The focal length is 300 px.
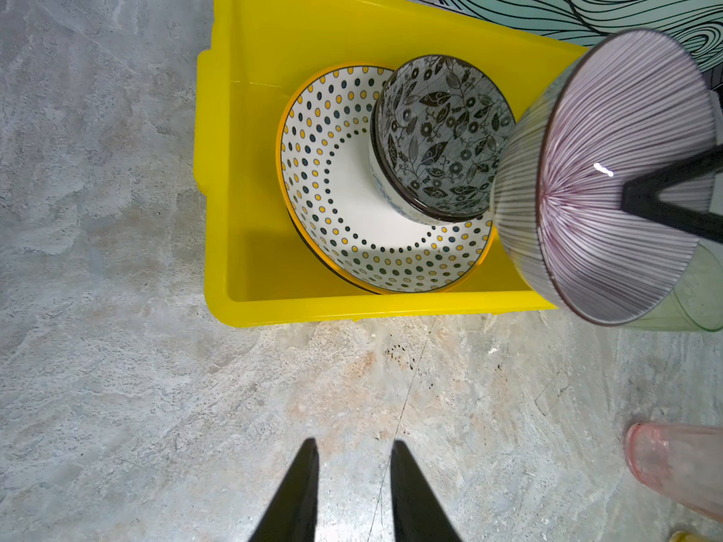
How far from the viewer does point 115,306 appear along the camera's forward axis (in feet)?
0.763

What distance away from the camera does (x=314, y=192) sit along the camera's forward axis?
259 mm

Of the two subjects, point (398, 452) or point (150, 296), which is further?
point (150, 296)

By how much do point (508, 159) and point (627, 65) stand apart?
0.059 m

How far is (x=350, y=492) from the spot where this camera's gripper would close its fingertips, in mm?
200

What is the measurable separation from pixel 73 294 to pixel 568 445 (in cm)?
47.6

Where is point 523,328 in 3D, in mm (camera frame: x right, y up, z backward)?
(178, -60, -340)

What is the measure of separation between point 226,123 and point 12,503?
273 mm

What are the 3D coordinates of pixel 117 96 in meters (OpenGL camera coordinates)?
(-0.218, 0.145, -0.269)

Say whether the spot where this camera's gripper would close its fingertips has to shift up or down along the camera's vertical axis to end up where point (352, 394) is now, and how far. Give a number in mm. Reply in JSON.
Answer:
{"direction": "down", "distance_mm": 51}

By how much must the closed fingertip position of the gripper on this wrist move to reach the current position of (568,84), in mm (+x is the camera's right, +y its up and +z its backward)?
(80, 117, -24)

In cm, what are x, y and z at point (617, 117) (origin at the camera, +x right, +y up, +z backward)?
(12.5, 7.0, -15.4)

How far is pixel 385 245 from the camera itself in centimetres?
27.2

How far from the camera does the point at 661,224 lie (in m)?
0.161

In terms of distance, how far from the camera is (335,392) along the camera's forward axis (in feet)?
0.876

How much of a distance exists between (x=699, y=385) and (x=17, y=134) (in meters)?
0.767

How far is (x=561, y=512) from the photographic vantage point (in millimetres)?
304

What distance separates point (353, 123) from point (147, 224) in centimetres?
20.0

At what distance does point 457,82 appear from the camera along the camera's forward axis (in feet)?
0.816

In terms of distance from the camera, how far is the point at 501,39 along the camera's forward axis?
28.4cm

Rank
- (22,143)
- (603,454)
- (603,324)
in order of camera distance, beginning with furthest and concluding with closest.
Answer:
1. (603,454)
2. (22,143)
3. (603,324)

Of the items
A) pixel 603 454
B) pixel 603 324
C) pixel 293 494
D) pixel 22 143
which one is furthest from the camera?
pixel 603 454

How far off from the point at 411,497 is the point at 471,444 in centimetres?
26.6

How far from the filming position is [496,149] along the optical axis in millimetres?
255

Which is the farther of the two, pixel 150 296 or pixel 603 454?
pixel 603 454

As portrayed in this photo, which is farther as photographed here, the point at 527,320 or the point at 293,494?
the point at 527,320

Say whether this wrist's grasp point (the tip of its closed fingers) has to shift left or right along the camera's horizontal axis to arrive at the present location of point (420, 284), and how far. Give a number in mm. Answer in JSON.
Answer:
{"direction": "right", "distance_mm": 52}
